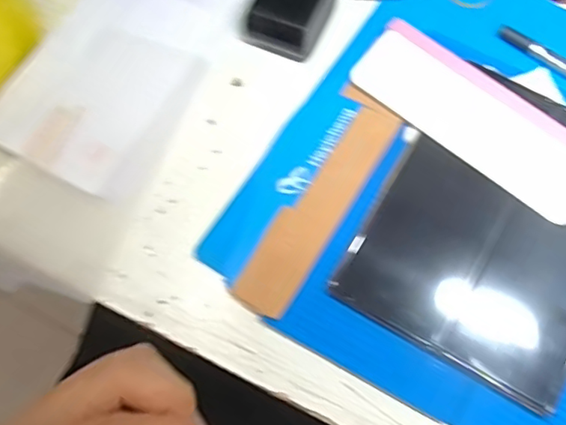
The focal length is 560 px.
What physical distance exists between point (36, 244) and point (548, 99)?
0.974 ft

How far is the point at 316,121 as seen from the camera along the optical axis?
0.33 m

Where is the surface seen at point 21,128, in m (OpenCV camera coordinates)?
(-0.145, -0.050, 0.359)

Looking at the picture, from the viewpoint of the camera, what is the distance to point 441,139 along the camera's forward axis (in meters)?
0.31

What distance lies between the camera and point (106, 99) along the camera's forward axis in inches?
14.03

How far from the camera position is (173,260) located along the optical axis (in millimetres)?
331

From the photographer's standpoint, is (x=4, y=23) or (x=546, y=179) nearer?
(x=546, y=179)

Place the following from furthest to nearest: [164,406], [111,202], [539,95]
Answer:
[111,202], [539,95], [164,406]

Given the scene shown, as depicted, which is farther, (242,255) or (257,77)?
(257,77)

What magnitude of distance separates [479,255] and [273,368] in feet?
0.40

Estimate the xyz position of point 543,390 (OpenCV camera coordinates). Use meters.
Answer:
(0.128, 0.088, 0.262)

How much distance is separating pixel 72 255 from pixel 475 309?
21.7 centimetres

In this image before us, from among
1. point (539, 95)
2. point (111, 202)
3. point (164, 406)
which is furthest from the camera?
point (111, 202)

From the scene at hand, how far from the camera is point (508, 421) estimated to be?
0.26m

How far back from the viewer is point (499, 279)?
27.9 cm

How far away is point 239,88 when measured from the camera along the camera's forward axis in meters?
0.36

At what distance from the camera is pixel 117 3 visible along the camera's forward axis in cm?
37.6

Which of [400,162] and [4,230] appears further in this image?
[4,230]

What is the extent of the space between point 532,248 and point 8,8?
326 mm

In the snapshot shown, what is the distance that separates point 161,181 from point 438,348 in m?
0.18

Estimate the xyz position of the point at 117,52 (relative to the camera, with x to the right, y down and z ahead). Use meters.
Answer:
(-0.097, -0.098, 0.366)

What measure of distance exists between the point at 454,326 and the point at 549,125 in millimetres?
127

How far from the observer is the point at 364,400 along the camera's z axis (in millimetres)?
295
